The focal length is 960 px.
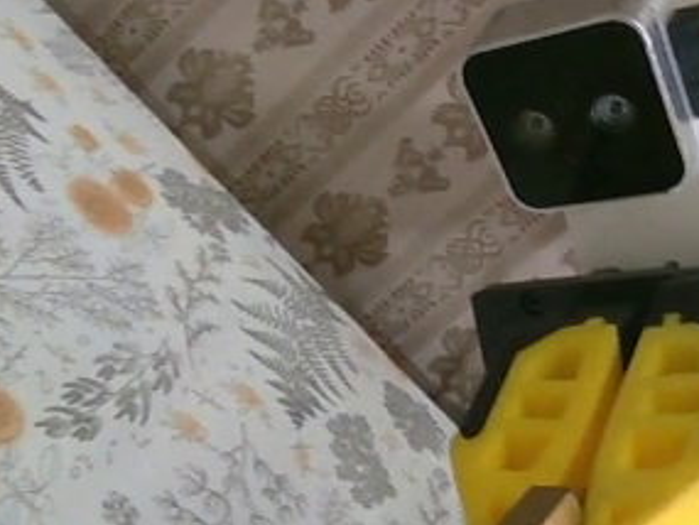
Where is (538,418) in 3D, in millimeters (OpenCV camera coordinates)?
(35, 29, 175)

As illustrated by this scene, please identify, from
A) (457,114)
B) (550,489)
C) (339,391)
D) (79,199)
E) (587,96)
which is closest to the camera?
(550,489)

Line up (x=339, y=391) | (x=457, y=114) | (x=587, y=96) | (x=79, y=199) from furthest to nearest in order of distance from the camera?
(x=457, y=114)
(x=339, y=391)
(x=79, y=199)
(x=587, y=96)

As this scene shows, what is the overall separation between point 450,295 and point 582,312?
508 millimetres

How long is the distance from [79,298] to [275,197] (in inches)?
10.52

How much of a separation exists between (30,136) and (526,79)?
1.322 feet

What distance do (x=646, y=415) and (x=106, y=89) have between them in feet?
1.74

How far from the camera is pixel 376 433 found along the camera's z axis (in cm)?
59.6

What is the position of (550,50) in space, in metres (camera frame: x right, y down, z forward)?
(0.040, -0.042, 0.184)

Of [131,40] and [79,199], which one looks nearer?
[79,199]

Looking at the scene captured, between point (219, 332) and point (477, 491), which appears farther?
point (219, 332)

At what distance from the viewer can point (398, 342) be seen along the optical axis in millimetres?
736

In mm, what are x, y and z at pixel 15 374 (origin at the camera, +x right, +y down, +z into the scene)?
(-136, 46, 410)

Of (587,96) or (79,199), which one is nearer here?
(587,96)

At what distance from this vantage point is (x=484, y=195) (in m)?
0.68

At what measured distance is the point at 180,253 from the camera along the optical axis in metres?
0.57

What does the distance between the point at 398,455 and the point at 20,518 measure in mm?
281

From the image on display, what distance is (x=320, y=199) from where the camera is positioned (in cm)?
71.4

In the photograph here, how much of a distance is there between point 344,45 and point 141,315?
0.879ft

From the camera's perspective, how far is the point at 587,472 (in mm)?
162

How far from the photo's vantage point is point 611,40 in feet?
0.58

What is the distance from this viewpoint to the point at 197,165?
2.162 feet

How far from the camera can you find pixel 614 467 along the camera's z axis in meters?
0.15
